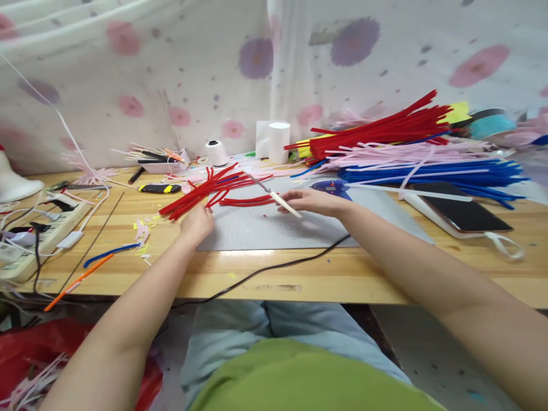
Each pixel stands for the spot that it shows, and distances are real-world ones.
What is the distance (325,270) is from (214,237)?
0.757ft

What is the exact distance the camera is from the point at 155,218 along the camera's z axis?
424 millimetres

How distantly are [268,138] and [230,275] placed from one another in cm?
53.1

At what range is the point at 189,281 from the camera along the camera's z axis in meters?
0.313

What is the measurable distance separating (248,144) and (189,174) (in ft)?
0.828

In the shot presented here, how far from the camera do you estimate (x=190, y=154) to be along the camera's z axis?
634 mm

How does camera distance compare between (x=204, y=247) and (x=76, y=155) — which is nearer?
(x=204, y=247)

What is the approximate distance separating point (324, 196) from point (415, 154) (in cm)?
36.0

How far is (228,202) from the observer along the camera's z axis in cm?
46.5

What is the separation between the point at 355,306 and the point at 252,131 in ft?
2.384

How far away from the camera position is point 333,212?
0.342 meters

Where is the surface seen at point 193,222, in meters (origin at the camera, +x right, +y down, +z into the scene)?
(-0.155, 0.044, 0.325)

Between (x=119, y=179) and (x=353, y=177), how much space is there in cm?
77.0

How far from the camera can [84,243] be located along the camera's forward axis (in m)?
0.364

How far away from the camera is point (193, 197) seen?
1.531 ft

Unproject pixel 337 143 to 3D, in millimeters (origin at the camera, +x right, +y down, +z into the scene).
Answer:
(160, -222, 536)

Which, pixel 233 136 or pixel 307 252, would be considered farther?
pixel 233 136

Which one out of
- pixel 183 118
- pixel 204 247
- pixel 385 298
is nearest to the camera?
pixel 385 298

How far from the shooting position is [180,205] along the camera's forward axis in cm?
44.2

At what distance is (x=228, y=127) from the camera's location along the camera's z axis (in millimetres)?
569

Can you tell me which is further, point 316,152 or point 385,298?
point 316,152

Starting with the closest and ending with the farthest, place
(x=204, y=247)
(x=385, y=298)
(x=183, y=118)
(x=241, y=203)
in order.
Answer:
(x=385, y=298) → (x=204, y=247) → (x=241, y=203) → (x=183, y=118)

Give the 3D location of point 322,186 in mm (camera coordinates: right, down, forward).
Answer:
(106, -59, 459)
